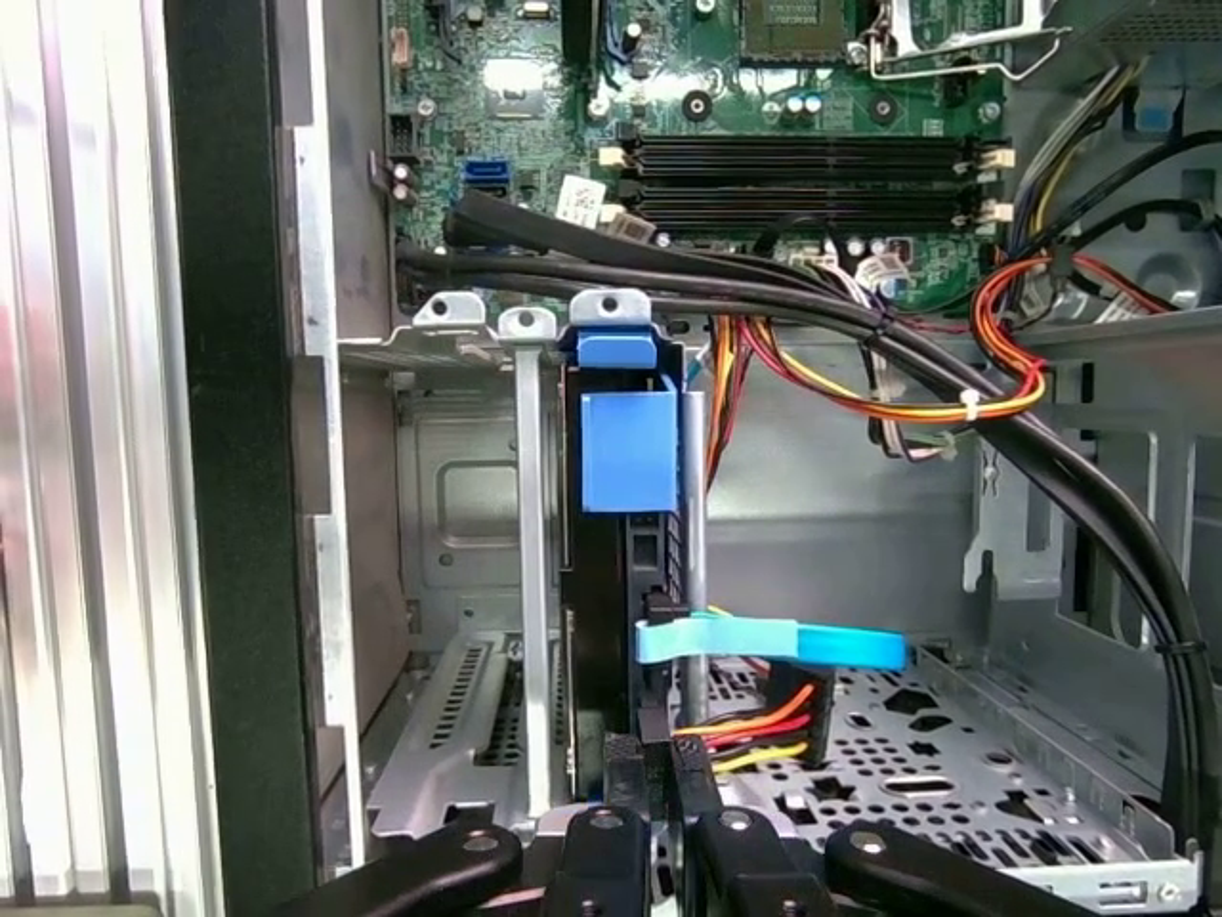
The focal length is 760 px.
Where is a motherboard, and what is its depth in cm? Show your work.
Location: (728, 125)
Endpoints: (386, 92), (974, 166)
Apparent size = √((974 - 386)² + (166 - 92)²) = 593 px
Physical size ≈ 23.1 cm
Distance = focal length · physical size / apparent size = 760 · 23.1 / 593 = 29.6 cm
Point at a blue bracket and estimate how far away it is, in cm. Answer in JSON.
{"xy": [816, 644], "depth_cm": 16.1}
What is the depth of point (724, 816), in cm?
11.4
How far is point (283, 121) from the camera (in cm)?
14.4
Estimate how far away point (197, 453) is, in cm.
14.3
